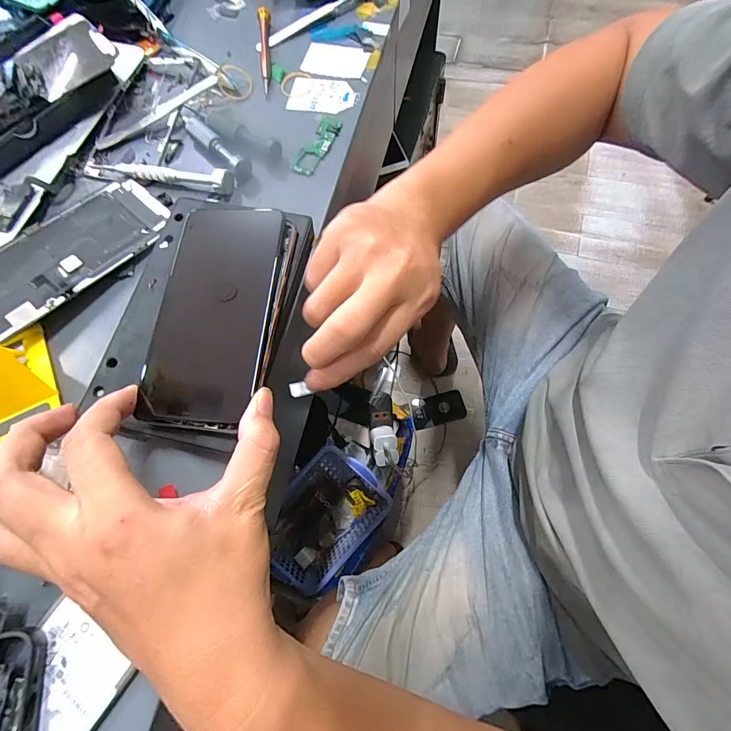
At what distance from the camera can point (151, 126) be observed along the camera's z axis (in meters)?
0.34

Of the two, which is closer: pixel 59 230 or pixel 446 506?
pixel 59 230

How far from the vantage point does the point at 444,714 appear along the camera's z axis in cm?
23.4

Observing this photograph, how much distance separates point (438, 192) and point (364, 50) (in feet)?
0.65

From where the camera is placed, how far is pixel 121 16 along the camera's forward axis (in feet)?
1.23

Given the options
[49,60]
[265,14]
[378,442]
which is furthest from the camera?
[378,442]

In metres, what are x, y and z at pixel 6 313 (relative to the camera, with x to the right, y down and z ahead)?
(-0.252, -0.036, 0.266)

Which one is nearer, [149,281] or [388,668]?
[149,281]

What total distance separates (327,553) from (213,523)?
574 mm

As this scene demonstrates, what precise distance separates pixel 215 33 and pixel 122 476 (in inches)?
17.74

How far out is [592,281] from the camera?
1.05 meters

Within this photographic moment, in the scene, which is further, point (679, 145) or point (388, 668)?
point (388, 668)

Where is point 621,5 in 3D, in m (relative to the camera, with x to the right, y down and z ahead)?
(1.037, -1.456, 1.535)

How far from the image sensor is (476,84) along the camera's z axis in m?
1.38

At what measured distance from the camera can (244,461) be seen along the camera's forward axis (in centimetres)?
20.0

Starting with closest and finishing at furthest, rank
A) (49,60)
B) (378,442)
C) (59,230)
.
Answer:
1. (59,230)
2. (49,60)
3. (378,442)

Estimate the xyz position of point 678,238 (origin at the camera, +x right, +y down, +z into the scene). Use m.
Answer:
(0.873, -0.354, 1.059)

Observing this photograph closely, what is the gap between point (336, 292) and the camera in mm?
228

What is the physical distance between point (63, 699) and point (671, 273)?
0.47 metres

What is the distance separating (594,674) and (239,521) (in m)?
0.42

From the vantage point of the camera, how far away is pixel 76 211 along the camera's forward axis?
1.002 feet

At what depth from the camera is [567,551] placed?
0.32 metres

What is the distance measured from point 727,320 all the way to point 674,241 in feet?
3.63
